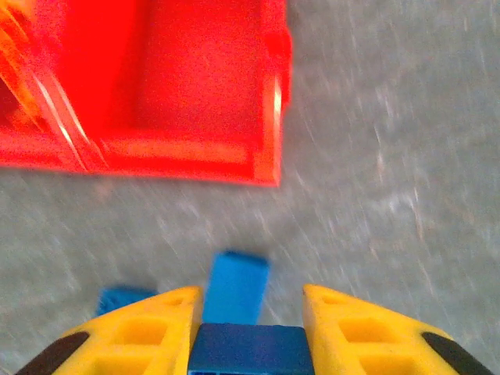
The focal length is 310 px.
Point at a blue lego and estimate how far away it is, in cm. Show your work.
Pixel: (238, 279)
Edges: (209, 284), (263, 296)
Apparent size = sqrt((263 - 209)**2 + (296 - 284)**2) = 55 px
Physical size ~ 3.2 cm
Distance = focal length * physical size / apparent size = 310 * 3.2 / 55 = 18.0 cm
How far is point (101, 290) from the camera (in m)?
0.215
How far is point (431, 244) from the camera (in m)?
0.191
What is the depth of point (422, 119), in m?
0.201
